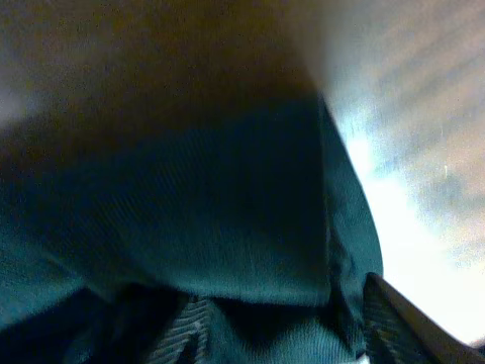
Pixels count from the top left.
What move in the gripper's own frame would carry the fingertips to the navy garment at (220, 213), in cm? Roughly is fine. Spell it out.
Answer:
left two centimetres, up three centimetres, forward zero centimetres
